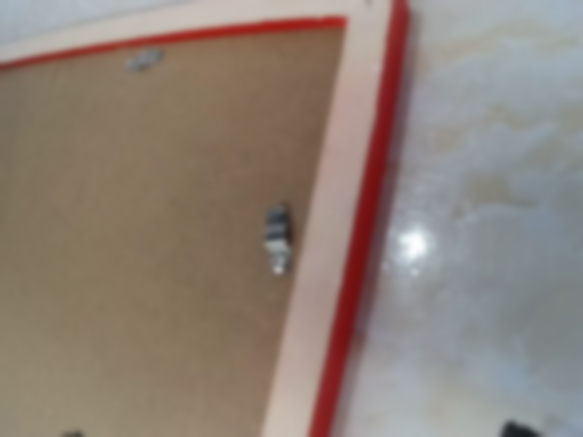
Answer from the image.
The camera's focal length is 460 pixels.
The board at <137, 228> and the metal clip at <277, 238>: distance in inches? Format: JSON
{"value_in": 2.8}
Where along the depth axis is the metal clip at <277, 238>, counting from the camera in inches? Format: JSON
{"value_in": 6.4}
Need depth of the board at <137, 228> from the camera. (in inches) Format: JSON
{"value_in": 7.8}
